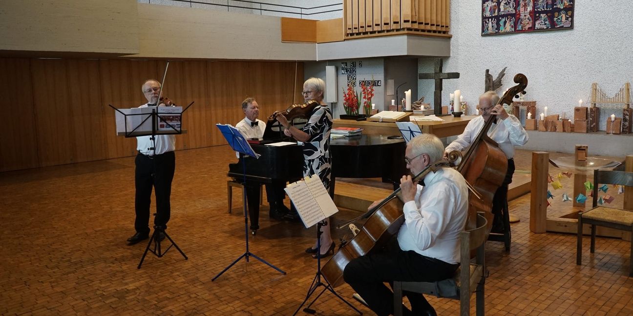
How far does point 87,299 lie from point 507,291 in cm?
313

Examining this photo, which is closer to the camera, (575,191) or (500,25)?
(575,191)

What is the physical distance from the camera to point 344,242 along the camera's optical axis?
3289 millimetres

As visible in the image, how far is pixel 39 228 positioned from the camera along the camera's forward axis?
19.2 ft

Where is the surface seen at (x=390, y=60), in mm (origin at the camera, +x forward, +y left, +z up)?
(13203, -1850, 2432)

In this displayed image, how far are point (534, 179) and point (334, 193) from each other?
2100 millimetres

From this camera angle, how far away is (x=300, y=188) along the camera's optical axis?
341 cm

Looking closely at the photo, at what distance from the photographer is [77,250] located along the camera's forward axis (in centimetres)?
509

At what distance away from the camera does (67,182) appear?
857 centimetres

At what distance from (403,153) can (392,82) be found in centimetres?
792

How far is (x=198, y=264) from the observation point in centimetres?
468

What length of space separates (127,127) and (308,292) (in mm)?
2176

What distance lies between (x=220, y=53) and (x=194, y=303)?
8.54 m

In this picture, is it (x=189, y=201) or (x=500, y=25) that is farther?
(x=500, y=25)

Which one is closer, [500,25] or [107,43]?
[107,43]

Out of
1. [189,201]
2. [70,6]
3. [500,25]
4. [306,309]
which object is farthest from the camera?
[500,25]

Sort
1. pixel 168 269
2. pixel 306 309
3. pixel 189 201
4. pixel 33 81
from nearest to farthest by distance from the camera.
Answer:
pixel 306 309, pixel 168 269, pixel 189 201, pixel 33 81

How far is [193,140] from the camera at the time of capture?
12672mm

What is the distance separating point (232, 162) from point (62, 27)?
3732mm

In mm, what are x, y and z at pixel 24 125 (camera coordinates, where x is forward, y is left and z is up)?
(9969, 5481, 609)

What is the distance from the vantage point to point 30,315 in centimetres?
371

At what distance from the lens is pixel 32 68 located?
9930 mm

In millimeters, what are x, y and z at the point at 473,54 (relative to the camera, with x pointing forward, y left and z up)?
(12484, -3687, 2437)
